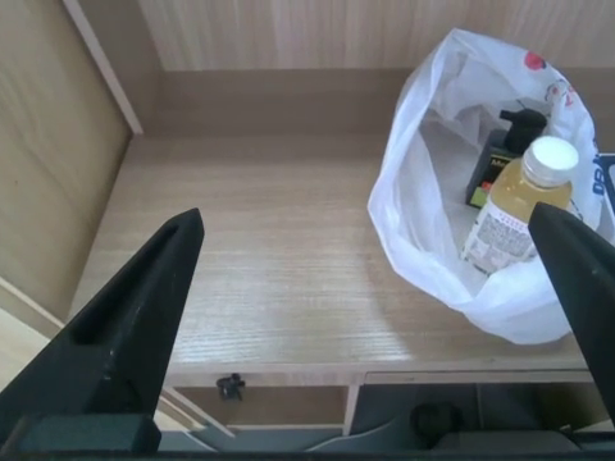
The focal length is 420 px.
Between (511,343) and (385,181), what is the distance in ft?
0.70

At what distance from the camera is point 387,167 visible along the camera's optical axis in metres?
0.46

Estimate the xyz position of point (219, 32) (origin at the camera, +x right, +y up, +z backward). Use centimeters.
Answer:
(-12.8, 29.2, -63.4)

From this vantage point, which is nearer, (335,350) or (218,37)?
(335,350)

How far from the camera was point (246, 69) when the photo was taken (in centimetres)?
68.3

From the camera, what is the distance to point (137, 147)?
59.4cm

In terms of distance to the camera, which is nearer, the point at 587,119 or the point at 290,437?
the point at 587,119

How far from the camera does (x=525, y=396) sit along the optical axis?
1.05m

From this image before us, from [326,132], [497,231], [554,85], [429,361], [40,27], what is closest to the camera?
[497,231]

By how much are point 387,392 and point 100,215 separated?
824 millimetres

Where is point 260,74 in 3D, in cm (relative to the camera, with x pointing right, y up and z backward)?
(-7.3, 24.6, -67.8)

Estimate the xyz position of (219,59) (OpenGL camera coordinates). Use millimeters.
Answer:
(-135, 265, -668)

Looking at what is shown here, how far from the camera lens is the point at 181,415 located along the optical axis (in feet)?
2.97

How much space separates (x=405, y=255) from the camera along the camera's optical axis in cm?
39.8

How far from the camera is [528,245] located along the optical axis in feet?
1.24

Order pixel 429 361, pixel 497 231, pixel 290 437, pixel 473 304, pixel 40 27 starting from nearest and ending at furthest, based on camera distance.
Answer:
pixel 473 304 → pixel 497 231 → pixel 429 361 → pixel 40 27 → pixel 290 437

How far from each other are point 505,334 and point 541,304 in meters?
0.05

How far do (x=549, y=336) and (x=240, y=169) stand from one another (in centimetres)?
40.6

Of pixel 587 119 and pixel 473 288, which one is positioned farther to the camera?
pixel 587 119

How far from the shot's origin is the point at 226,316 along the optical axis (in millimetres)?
446

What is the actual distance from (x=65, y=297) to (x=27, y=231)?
0.315ft

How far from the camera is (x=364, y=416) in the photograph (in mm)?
1040

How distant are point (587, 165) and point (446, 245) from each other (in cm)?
15.9
